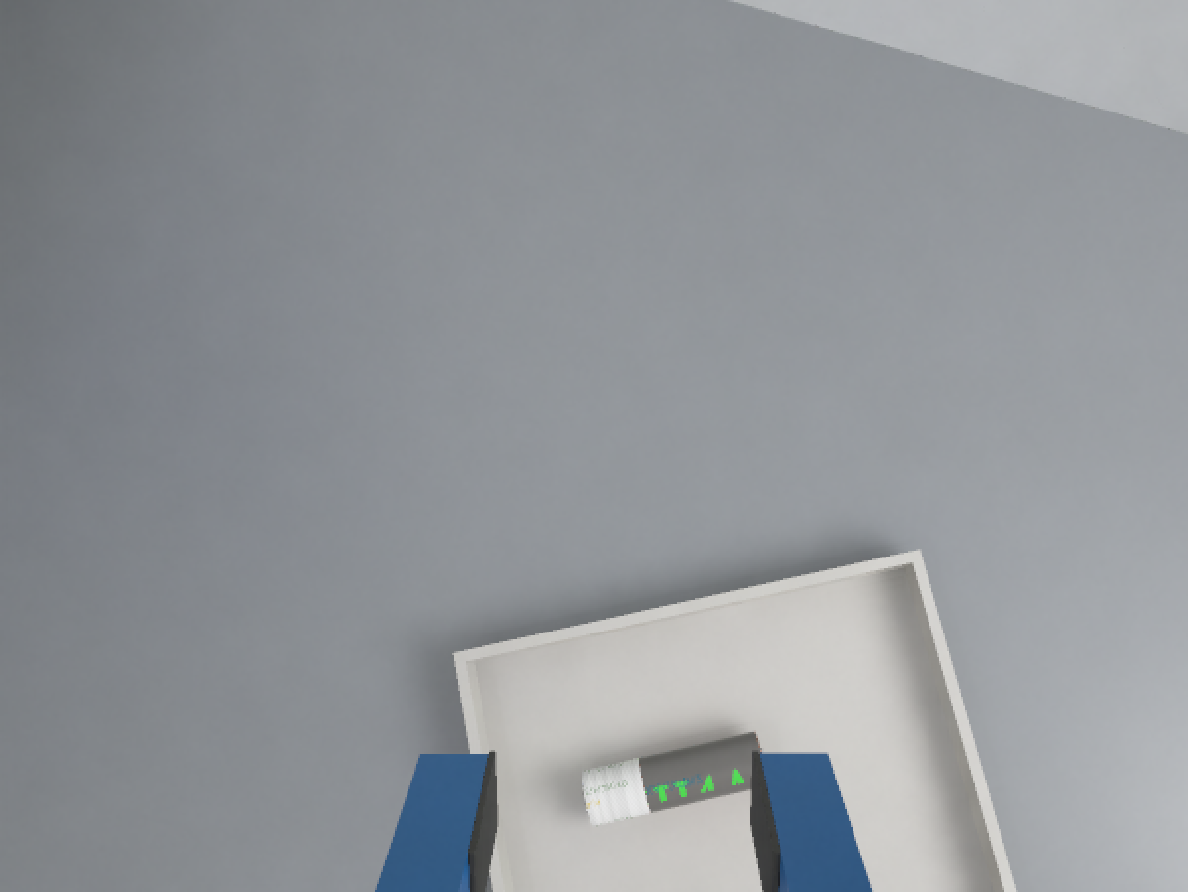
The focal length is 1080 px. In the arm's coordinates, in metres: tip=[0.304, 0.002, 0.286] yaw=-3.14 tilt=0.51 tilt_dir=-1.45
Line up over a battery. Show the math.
Battery: at (669, 778)
Spot straight below the gripper: (670, 724)
Offset right in the picture: about 0.000 m
Offset up in the picture: about -0.019 m
Picture right, in the arm's axes = (cos(yaw), sin(yaw)) = (cos(-3.14), sin(-3.14)) = (-1.000, -0.002)
Picture up, in the arm's axes = (-sin(yaw), cos(yaw)) = (0.002, -1.000)
Move = offset right * picture right + offset up * picture up = 0.000 * (-1.000, -0.002) + (-0.019) * (0.002, -1.000) = (0.000, 0.019) m
Goal = tip + move = (0.304, 0.002) + (0.000, 0.019) = (0.304, 0.021) m
Length of the move = sqrt(0.000^2 + 0.019^2) = 0.019 m
Already lined up (within 0.02 m)? 0.019 < 0.02, so yes
